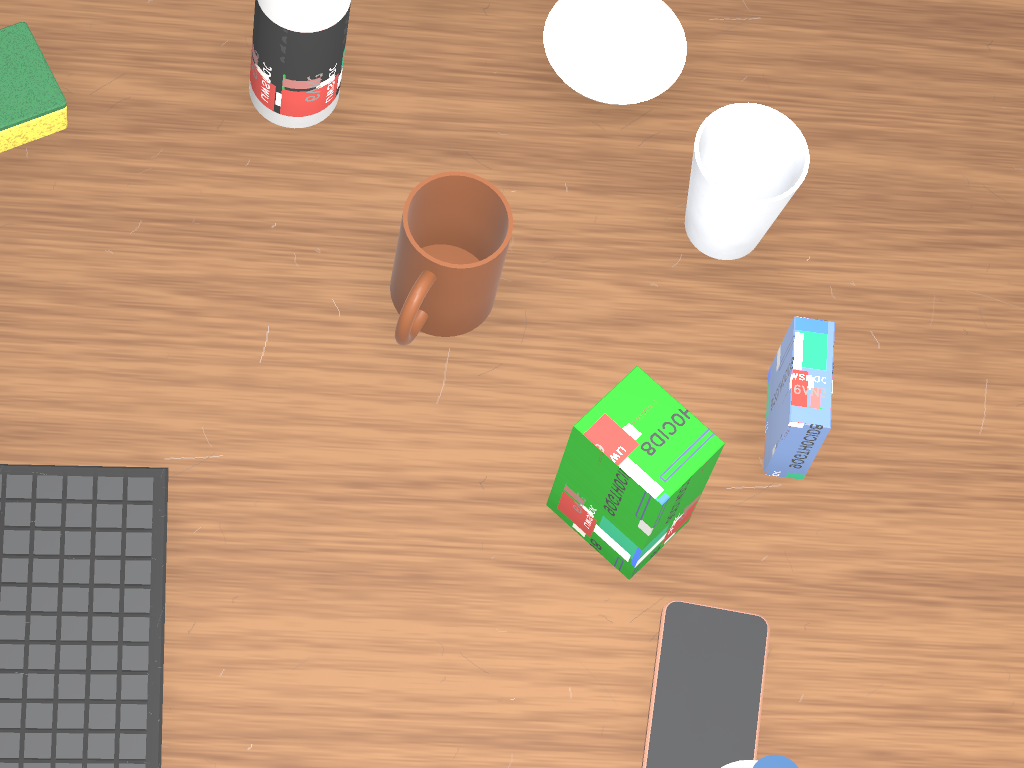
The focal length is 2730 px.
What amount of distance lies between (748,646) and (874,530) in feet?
0.416

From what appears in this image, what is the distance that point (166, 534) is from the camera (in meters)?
1.728

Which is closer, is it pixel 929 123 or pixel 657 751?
pixel 657 751

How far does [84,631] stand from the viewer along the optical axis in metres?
1.688

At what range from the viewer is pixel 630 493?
1.678m

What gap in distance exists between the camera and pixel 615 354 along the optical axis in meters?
1.838

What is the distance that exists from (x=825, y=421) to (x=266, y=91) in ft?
1.458

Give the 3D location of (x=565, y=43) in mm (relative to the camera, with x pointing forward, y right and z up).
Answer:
(1935, 38, 242)

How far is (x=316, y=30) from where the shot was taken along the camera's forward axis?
1.777 meters

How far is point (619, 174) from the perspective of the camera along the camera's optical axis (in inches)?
74.82

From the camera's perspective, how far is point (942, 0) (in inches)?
78.74

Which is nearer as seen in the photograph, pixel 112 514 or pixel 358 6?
pixel 112 514

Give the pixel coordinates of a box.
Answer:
(633,472)

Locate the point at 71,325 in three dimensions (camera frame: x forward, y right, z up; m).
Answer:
(1.797, -0.290, 0.039)

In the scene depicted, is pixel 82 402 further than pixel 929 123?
No

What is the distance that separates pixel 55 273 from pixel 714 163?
1.484 ft

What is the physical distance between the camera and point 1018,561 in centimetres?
180.8

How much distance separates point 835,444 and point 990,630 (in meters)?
0.161
